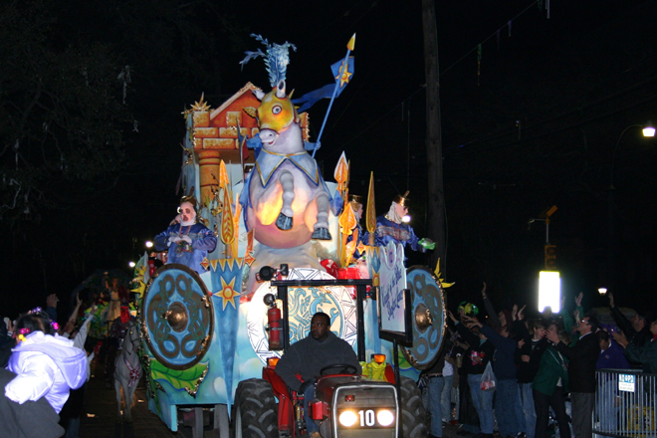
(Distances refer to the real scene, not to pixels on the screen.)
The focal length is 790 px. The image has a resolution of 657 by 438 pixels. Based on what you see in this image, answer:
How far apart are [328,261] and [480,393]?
418cm

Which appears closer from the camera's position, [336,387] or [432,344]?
[336,387]

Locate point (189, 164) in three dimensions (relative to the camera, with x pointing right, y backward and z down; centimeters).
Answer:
(-237, -1339, -93)

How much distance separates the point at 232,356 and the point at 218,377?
0.33 m

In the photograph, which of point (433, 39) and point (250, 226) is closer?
point (250, 226)

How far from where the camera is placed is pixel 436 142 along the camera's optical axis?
1550 centimetres

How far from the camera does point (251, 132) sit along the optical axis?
1200cm

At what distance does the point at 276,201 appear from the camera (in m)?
9.86

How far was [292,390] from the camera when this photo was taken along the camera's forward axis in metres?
7.42

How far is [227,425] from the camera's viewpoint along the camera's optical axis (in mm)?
9488

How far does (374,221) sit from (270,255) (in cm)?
138

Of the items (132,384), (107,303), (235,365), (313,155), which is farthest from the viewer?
(107,303)

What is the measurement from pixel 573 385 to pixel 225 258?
5228 millimetres

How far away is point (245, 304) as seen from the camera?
9.24 meters

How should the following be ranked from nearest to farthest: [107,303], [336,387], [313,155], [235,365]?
1. [336,387]
2. [235,365]
3. [313,155]
4. [107,303]

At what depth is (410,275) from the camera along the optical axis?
400 inches

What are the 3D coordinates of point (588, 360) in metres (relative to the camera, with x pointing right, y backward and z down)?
(3.60, -10.89, 1.96)

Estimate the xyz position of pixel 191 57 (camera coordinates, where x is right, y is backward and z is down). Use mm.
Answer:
(-3690, -21135, -4360)

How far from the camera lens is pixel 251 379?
8027 millimetres

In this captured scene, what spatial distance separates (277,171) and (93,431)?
657cm

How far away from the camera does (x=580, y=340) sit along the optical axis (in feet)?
35.9

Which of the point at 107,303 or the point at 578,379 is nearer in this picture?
the point at 578,379

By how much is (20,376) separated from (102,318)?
19075 millimetres
